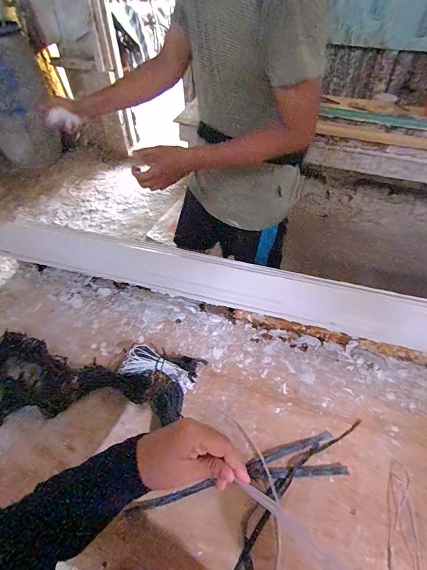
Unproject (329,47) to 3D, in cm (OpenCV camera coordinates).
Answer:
(63.0, -128.3, 163.6)

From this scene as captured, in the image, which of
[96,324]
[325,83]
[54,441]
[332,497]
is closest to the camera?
[332,497]

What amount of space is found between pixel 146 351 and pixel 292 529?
1.153ft

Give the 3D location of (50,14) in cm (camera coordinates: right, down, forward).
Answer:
(-99.0, -165.3, 186.5)

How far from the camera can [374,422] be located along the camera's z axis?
572 mm

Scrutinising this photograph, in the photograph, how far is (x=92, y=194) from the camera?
2.237 meters

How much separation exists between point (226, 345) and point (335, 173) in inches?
67.76

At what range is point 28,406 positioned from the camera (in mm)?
573

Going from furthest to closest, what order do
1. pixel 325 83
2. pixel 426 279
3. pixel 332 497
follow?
pixel 426 279
pixel 325 83
pixel 332 497

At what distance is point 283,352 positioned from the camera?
66.0 centimetres

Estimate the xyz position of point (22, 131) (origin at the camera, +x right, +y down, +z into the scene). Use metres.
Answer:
(-1.228, -0.998, 2.032)

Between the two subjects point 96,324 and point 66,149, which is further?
point 66,149

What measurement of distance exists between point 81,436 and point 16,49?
269.0 cm

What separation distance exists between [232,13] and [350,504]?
2.980 feet

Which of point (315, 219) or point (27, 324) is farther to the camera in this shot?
point (315, 219)

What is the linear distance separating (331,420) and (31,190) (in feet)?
7.696

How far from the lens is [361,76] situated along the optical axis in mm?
1694

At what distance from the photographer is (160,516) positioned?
19.10 inches

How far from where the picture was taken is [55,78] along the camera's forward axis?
2264mm

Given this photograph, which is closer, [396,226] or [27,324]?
[27,324]

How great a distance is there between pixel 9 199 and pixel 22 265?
1620mm

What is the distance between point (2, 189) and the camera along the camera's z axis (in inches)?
82.29

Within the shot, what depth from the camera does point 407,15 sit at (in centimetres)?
147.1
